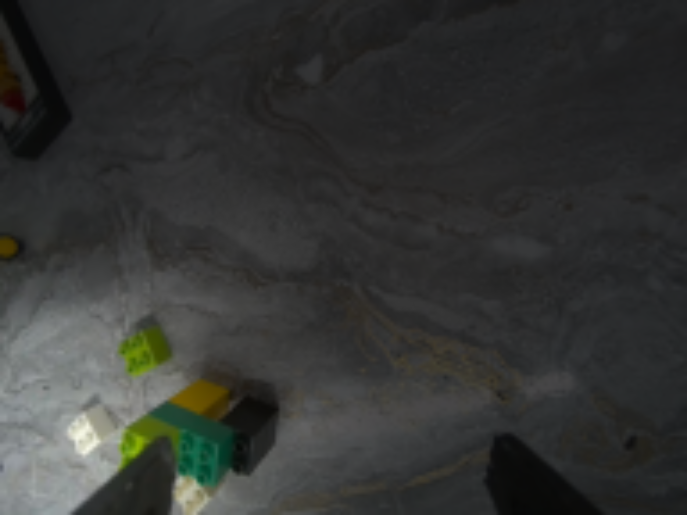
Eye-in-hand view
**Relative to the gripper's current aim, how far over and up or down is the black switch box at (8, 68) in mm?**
Lining the jaws up with the black switch box at (8, 68) requires a translation of 305 mm to the left and 100 mm up.

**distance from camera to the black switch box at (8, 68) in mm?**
In camera coordinates, the black switch box at (8, 68) has a depth of 309 mm.

